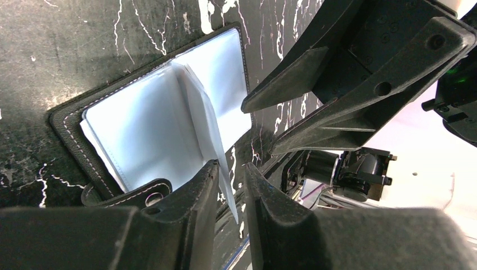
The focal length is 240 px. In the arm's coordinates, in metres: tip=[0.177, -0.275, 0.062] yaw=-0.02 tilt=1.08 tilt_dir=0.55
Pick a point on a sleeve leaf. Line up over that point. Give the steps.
Sleeve leaf: pixel (205, 123)
Going straight down, the gripper lands at: (172, 148)
Gap right in the picture ≈ 0.017 m
Gap up in the picture ≈ 0.017 m
Picture right, in the arm's axes = (cos(yaw), sin(yaw)) = (cos(-0.02), sin(-0.02)) = (1.000, -0.020)
Picture up, in the arm's axes = (-sin(yaw), cos(yaw)) = (0.020, 1.000)
Move = gap right · picture right + gap up · picture up = 0.017 · (1.000, -0.020) + 0.017 · (0.020, 1.000) = (0.017, 0.017) m
Target = tip + move = (0.177, -0.275) + (0.017, 0.017) = (0.194, -0.258) m
Distance to move = √(0.017² + 0.017²) = 0.024 m
Lined up to begin with (within 0.02 m)? 0.024 ≥ 0.02, so no
